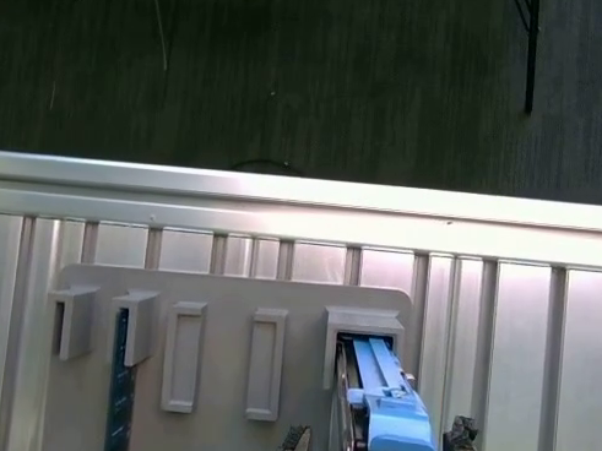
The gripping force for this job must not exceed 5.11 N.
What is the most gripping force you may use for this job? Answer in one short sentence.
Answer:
The most gripping force I may use is 5.11 N.
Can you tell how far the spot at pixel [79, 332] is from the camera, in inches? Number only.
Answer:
10.6
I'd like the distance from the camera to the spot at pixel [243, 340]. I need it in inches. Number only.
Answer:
10.9
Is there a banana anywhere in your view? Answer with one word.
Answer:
No
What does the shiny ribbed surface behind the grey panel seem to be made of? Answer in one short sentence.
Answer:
It seems to be made of metal, possibly aluminium.
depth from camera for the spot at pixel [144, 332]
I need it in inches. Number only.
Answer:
10.6
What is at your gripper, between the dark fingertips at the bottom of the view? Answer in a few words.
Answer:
A light blue part
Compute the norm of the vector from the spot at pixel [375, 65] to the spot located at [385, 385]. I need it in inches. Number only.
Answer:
40.3
